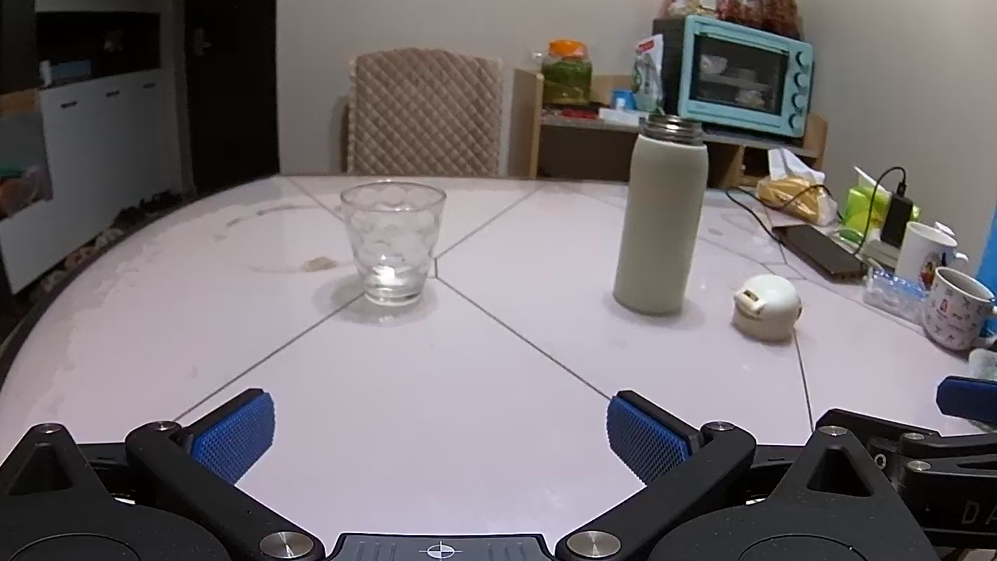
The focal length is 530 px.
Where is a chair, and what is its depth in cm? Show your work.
Position in the image: (425, 121)
Edge pixels: (349, 110), (503, 115)
Size in the image = √((503 − 349)² + (115 − 110)²) = 154 px
Real size ≈ 42.2 cm
Depth = focal length × real size / size in the image = 530 × 42.2 / 154 = 145.2 cm
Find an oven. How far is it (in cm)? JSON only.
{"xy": [745, 86], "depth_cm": 122.4}
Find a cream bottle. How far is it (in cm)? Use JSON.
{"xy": [660, 219], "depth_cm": 39.2}
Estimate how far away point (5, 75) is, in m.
1.605
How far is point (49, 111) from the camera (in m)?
1.759
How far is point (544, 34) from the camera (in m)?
1.431
